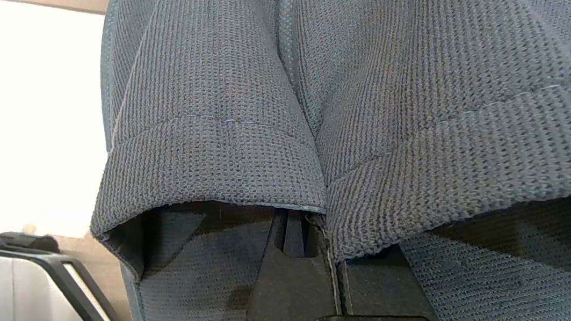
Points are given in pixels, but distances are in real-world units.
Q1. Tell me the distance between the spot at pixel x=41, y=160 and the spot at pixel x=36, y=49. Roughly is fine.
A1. 203mm

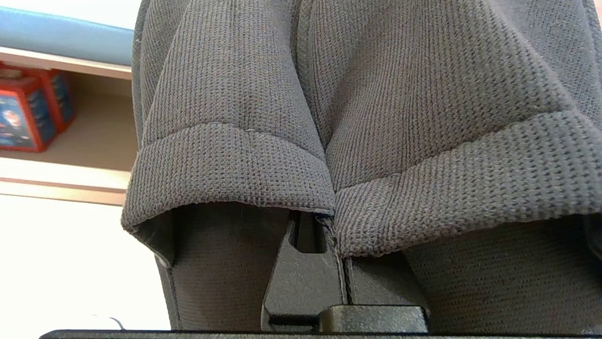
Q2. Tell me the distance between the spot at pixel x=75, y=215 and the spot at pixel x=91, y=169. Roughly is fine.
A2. 132mm

